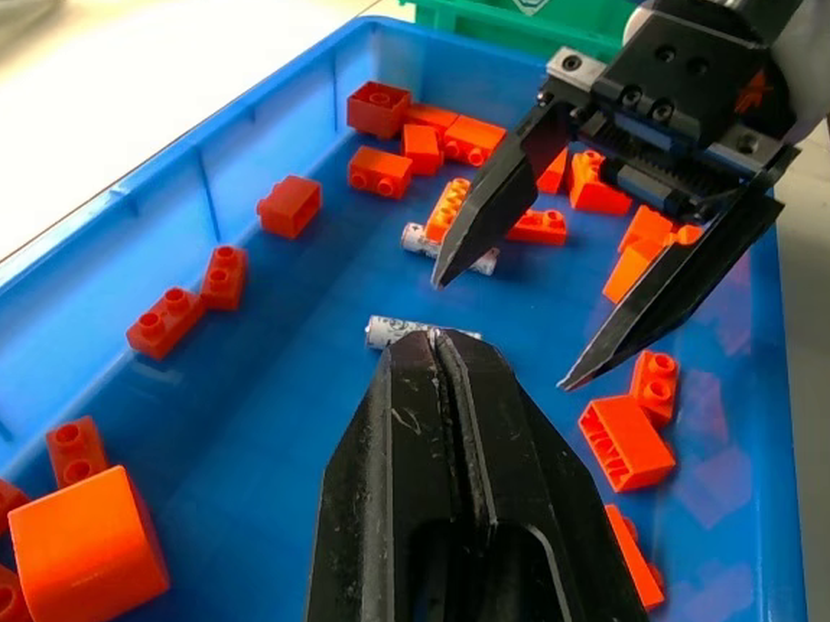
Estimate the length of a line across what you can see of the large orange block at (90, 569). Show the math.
Actual size ≈ 4.0 cm
Edges: (56, 491), (112, 618)
Size in the image = sqrt((112 - 56)^2 + (618 - 491)^2) = 139 px
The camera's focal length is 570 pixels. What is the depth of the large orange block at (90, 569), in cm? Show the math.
Distance from the camera = focal length * actual size / size in the image = 570 * 4.0 / 139 = 16.4 cm
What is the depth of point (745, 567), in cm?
14.5
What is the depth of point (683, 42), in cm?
15.4
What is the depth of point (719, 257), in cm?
16.0
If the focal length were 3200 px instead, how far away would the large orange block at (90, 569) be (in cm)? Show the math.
Distance from the camera = focal length * actual size / size in the image = 3200 * 4.0 / 139 = 92.1 cm
